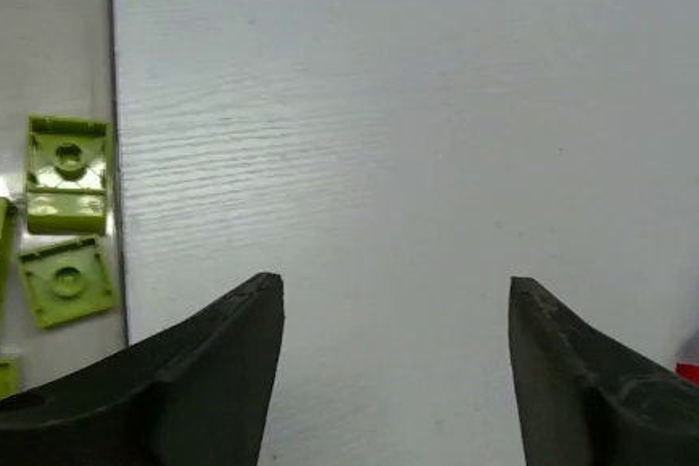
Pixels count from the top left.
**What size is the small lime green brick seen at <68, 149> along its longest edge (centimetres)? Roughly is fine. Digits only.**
5

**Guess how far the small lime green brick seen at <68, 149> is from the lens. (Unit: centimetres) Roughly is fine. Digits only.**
27

